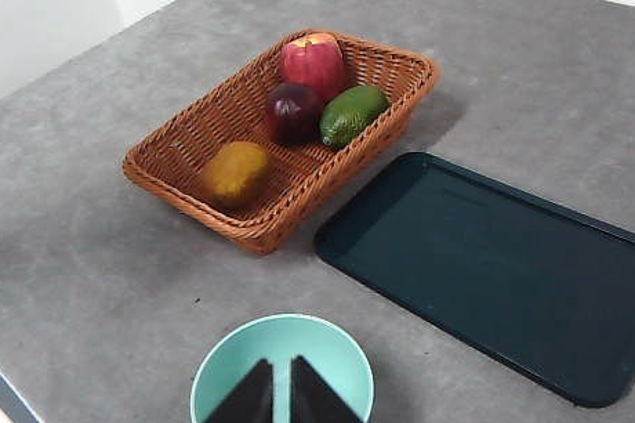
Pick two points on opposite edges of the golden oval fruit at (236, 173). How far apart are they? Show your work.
Real size ≈ 5.7 cm
Edges: (216, 152), (258, 195)
Size in the image = √((258 − 216)² + (195 − 152)²) = 60 px
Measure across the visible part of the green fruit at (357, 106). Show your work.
Real size ≈ 7.6 cm
Edges: (321, 139), (379, 87)
Size in the image = √((379 − 321)² + (139 − 87)²) = 78 px
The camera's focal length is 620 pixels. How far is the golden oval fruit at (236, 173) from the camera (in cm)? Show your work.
Depth = focal length × real size ÷ size in the image = 620 × 5.7 ÷ 60 = 58.9 cm
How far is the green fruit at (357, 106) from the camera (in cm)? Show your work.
Depth = focal length × real size ÷ size in the image = 620 × 7.6 ÷ 78 = 60.4 cm
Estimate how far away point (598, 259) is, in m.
0.50
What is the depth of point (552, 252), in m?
0.51
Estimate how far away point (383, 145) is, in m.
0.61
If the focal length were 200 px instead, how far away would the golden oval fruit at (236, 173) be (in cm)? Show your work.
Depth = focal length × real size ÷ size in the image = 200 × 5.7 ÷ 60 = 19.0 cm
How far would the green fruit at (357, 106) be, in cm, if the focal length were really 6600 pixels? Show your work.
Depth = focal length × real size ÷ size in the image = 6600 × 7.6 ÷ 78 = 643.1 cm
